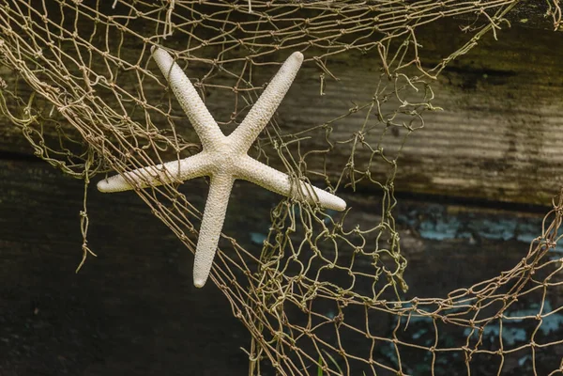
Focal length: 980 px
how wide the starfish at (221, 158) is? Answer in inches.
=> 5.7 in.
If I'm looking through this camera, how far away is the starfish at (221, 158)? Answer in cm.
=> 56.8 cm.
